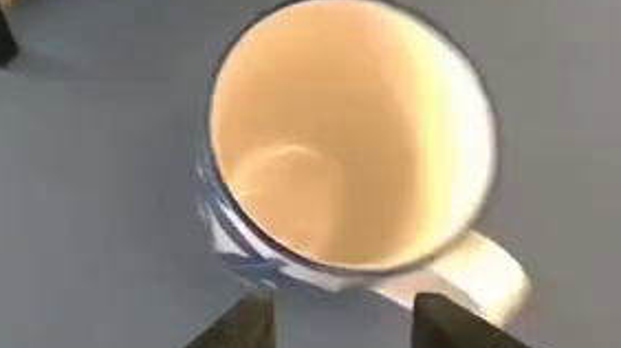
- Along the viewing direction, how far away is the point at (194,221)? Reply in plain English.
- I'd say 29.4 centimeters.
- Along the viewing direction, how far away is the point at (534,256)? Reply in plain English.
- I'd say 32.4 centimeters.
- Along the viewing direction, how far away is the point at (164,58)? Reply in plain English.
- I'd say 31.2 centimeters.
- Along the viewing direction, how far away is the point at (82,124)? Reply in plain English.
- I'd say 29.5 centimeters.
- Along the viewing direction, how far away is the point at (540,62)? Reply in plain English.
- I'd say 35.5 centimeters.
- Along the viewing direction, how far away is the point at (430,82)? Reply in plain English.
- I'd say 22.8 centimeters.
- please estimate depth for the point at (34,25)
Reply in plain English.
- The camera is 30.3 centimeters from the point at (34,25).
